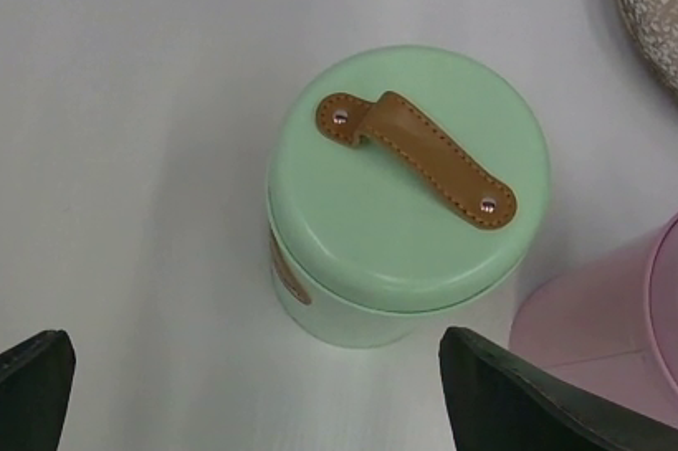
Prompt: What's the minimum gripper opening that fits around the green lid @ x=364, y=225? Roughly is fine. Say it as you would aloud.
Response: Ten centimetres.

